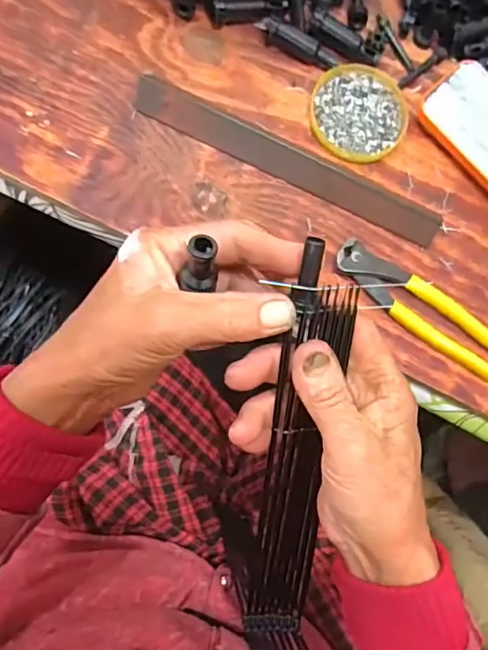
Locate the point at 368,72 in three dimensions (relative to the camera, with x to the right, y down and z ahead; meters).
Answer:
(0.112, -0.219, 0.485)

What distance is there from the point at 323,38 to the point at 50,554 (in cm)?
50.5

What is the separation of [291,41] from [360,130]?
0.307 feet

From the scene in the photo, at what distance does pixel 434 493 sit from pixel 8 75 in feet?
3.352

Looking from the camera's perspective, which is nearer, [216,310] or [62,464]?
[216,310]

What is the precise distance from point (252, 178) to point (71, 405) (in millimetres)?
262

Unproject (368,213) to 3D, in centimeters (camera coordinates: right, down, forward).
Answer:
(10.8, -9.3, 45.5)

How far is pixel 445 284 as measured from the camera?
445mm

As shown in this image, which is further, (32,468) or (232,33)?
(232,33)

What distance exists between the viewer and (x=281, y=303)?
0.257m

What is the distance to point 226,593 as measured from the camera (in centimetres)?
38.6

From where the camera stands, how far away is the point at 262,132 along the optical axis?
17.95 inches

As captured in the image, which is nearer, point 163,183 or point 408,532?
point 408,532

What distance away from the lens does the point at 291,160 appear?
456 millimetres

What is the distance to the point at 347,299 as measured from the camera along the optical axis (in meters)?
0.266

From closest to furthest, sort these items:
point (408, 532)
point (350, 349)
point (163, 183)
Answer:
point (408, 532) → point (350, 349) → point (163, 183)

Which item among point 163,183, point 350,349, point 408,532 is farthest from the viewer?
point 163,183

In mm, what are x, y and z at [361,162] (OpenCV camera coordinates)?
(104, -139, 468)

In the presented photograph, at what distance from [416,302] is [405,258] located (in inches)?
1.66

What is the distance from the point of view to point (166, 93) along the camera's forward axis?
1.494 feet

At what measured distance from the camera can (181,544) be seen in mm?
451

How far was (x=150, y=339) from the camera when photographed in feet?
0.814
